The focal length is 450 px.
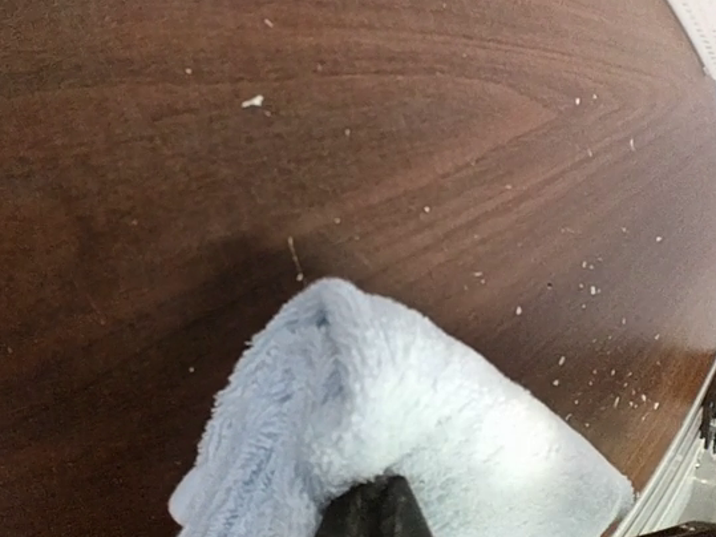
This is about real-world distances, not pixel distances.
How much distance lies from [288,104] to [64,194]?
59 mm

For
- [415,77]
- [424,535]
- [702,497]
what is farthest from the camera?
[702,497]

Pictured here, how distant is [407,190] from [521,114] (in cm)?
6.9

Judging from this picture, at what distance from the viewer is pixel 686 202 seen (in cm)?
28.7

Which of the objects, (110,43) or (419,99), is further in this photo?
(419,99)

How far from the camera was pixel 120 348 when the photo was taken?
0.087 meters

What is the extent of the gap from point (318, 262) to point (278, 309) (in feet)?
0.052

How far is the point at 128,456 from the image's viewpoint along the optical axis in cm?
8.7

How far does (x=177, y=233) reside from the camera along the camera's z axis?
0.308 ft

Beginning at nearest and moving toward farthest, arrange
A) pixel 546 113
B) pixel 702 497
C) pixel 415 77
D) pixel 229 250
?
pixel 229 250, pixel 415 77, pixel 546 113, pixel 702 497

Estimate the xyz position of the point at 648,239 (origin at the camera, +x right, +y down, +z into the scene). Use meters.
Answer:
(0.179, -0.017, 0.235)

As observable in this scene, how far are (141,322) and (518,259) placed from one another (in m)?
0.128

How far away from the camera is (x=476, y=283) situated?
0.146 m

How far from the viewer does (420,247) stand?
0.132 m

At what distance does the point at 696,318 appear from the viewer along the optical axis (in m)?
0.310

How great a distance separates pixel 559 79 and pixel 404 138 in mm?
105

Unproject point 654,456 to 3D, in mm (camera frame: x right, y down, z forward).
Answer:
(222, 143, 266)

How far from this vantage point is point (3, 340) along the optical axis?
0.073 meters

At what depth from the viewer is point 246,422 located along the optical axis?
0.085 meters

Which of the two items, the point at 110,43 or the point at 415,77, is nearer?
the point at 110,43

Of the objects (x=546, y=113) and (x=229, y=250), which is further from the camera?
(x=546, y=113)

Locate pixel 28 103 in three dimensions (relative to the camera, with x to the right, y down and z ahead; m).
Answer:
(-0.071, -0.035, 0.074)

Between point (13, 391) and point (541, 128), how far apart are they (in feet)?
0.639
